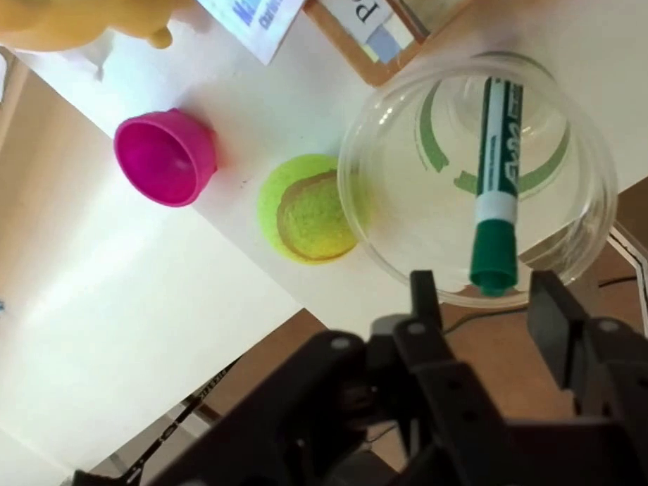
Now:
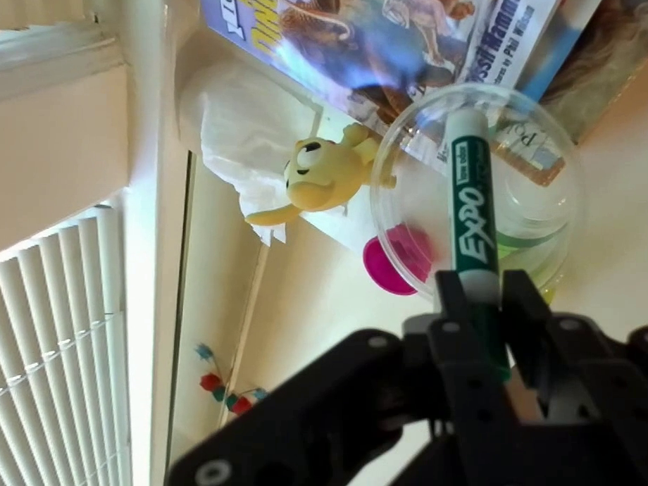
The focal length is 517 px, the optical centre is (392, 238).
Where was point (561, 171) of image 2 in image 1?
[400, 69]
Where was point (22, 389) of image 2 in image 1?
out of view
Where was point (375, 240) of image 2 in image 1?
[138, 123]
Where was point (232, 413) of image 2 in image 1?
out of view
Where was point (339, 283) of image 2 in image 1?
[109, 181]
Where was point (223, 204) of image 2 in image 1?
out of view
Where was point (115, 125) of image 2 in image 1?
out of view
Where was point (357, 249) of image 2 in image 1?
[114, 133]
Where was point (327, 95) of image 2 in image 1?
out of view
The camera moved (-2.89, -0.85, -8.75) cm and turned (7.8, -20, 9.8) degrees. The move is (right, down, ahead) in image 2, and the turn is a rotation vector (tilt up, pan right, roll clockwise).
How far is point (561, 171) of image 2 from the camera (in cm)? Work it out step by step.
Same point in image 1: (400, 69)
Lens distortion: small
Without the rotation = (400, 69) rotated by (-7.8, 20, -9.8) degrees = (560, 122)
Parallax in y = 122 − 171 = -49 px
Pixels from centre = 122 − 238 = -116 px
Depth = (focal length × move down − pixels from centre × move ahead) / parallax = (517 × (-0.85) − (-116) × (-8.75)) / (-49) = (-439.45 − 1015) / (-49) = -1454.45 / (-49) = 29.7 cm
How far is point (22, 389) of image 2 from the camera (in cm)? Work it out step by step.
Same point in image 1: out of view, so can't triangulate
Depth by eye ≈ 53.5 cm
